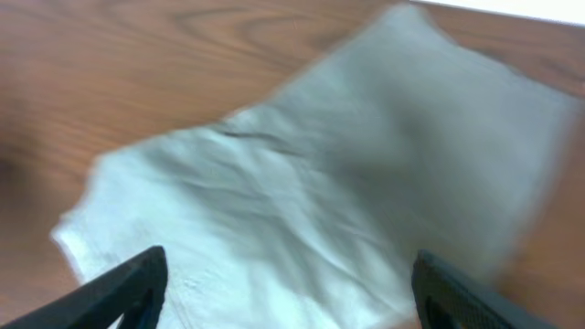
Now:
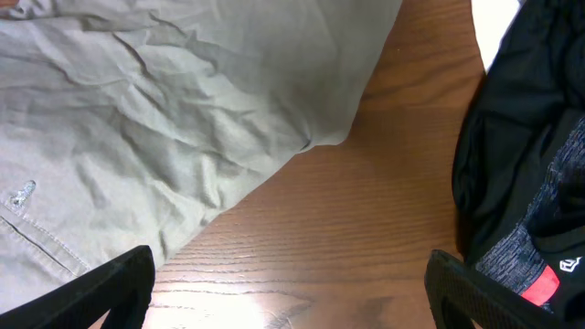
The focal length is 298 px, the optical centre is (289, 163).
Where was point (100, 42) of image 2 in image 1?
[271, 156]
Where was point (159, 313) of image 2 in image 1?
out of view
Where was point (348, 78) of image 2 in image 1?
[482, 235]
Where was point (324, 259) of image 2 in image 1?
out of view
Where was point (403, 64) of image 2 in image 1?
[537, 234]
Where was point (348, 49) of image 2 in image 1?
[483, 208]
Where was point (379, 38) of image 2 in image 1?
[514, 205]
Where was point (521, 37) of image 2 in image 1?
out of view
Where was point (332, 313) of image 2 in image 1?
out of view
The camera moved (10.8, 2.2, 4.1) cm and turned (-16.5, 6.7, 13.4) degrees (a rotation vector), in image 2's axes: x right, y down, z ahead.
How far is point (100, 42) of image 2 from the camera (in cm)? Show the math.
In image 1: (271, 156)
Lens distortion: small
With the camera's turn undone = (271, 156) rotated by (16.5, -6.7, -13.4) degrees = (222, 76)
Shift in x = 222 − 100 = 122 px
Pixels from centre = 222 − 289 = -67 px
Depth = (focal length × move right − pixels from centre × move ahead) / shift = (298 × 10.8 − (-67) × 4.1) / 122 = (3218.4 − (-274.7)) / 122 = 3493.1 / 122 = 28.6 cm
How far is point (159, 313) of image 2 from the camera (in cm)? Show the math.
In image 1: out of view, so can't triangulate
Estimated depth ≈ 26.7 cm
